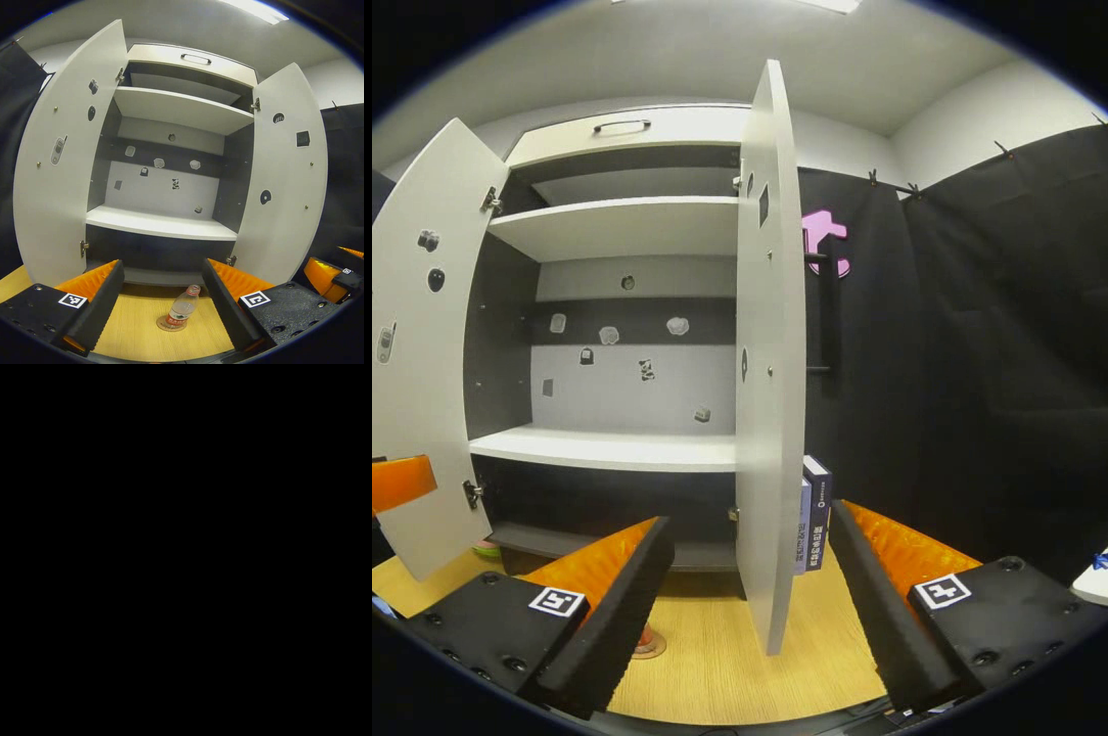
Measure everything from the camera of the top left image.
nearer to lens (the surface at <73, 155> / the cabinet @ <165, 227>)	The surface at <73, 155>
front-most of the surface at <94, 217>, the surface at <182, 144>	The surface at <94, 217>
the surface at <182, 144> ↔ the cabinet @ <165, 227> distance	42 centimeters
depth reading for the surface at <228, 125>	61 centimeters
range to the surface at <214, 157>	73 centimeters
depth reading for the surface at <74, 138>	24 centimeters
